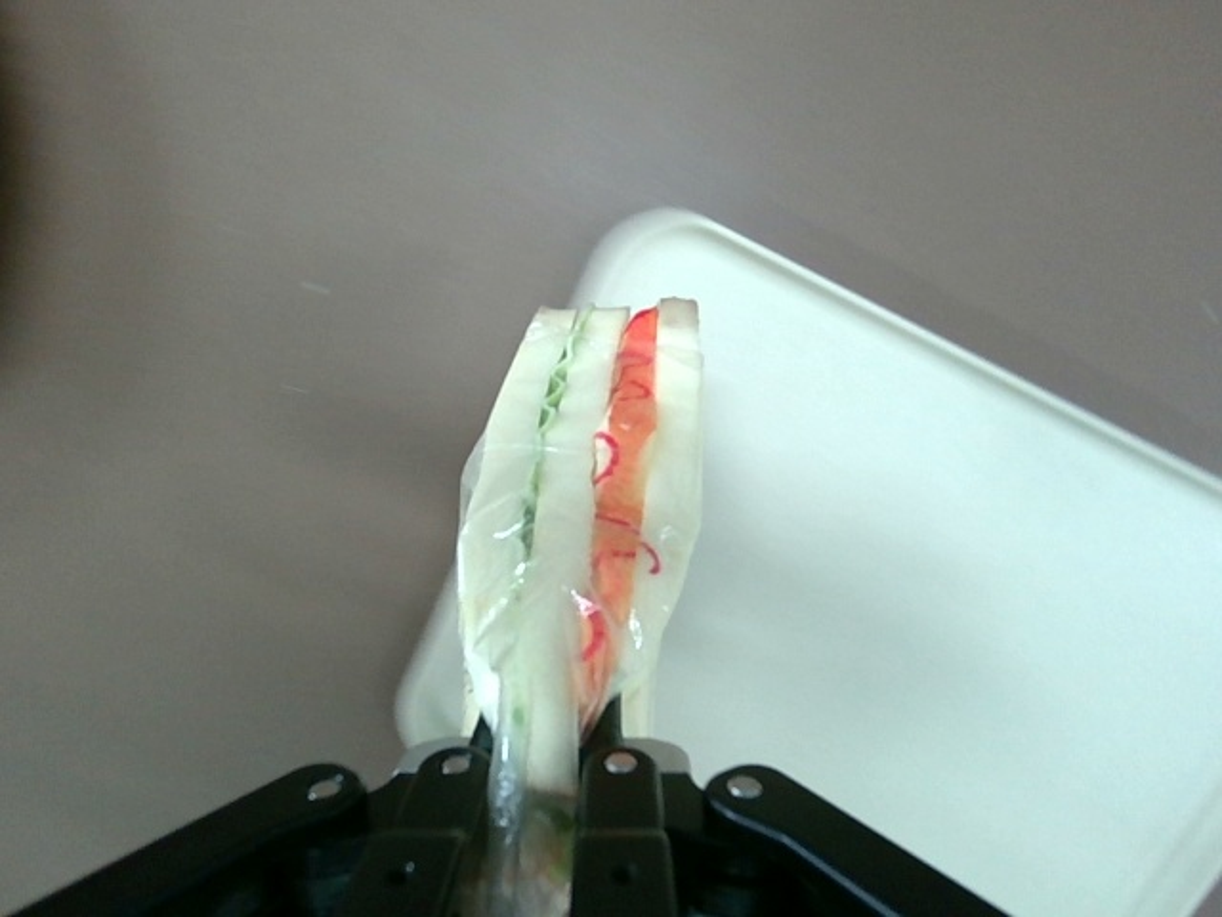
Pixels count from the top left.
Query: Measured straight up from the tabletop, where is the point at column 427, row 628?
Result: Roughly 0 mm.
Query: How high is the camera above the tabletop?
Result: Roughly 310 mm.
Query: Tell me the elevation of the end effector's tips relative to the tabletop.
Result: Roughly 160 mm.
